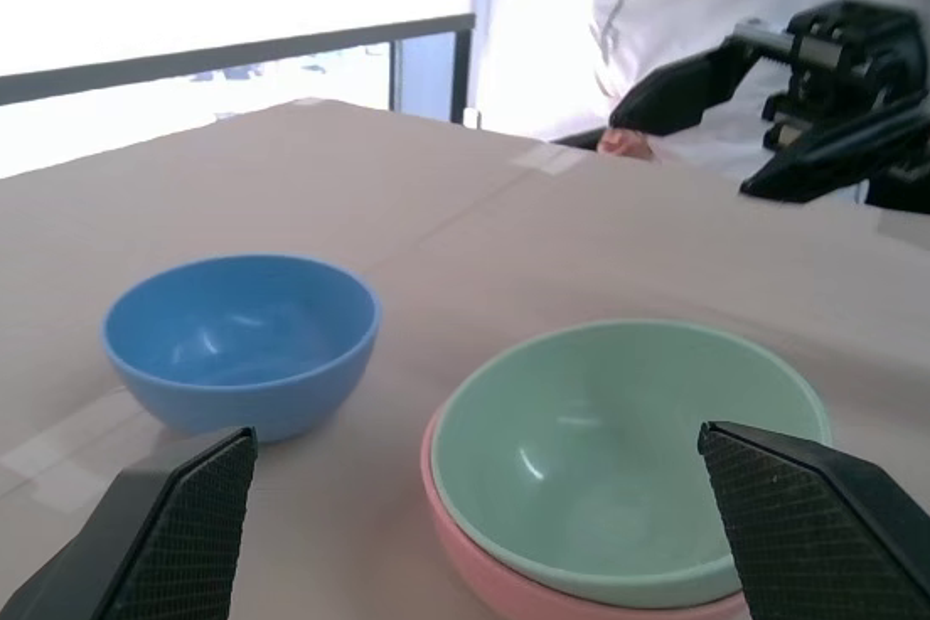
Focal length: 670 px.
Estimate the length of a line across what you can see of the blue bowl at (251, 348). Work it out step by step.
Physical size ≈ 12.7 cm
Endpoints: (106, 348), (371, 348)
Apparent size = 371 − 106 = 265 px
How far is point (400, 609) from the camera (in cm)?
25.6
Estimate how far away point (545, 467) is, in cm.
28.9
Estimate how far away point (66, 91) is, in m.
0.860
